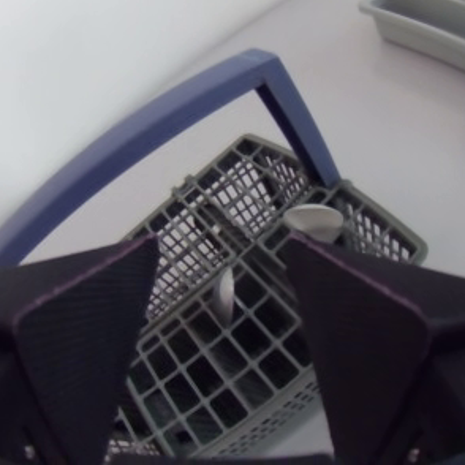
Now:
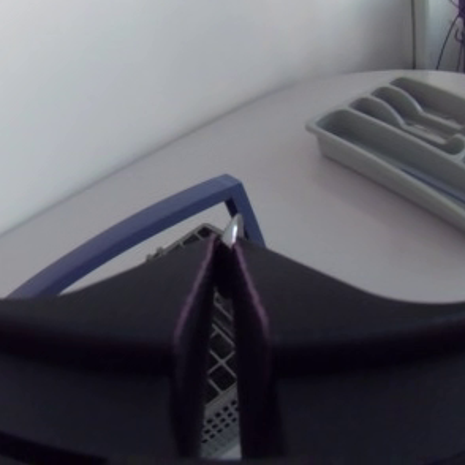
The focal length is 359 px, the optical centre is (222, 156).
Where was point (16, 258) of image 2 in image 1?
hidden
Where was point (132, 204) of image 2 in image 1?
hidden
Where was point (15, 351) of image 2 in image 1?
on the gripper
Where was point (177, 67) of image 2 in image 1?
out of view
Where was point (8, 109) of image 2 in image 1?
[19, 53]
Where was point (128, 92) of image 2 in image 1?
[150, 4]
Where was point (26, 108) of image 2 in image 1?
[38, 46]
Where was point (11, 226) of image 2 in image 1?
[49, 177]
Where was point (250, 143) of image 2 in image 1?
[299, 37]
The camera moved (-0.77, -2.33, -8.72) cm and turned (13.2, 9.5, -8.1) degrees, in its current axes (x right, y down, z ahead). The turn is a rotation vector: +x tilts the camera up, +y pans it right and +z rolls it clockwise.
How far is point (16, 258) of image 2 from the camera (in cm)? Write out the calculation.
In image 1: hidden, so can't triangulate
Depth by eye: about 52.2 cm
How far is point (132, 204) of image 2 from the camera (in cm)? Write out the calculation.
In image 1: hidden, so can't triangulate
Depth by eye: about 58.9 cm
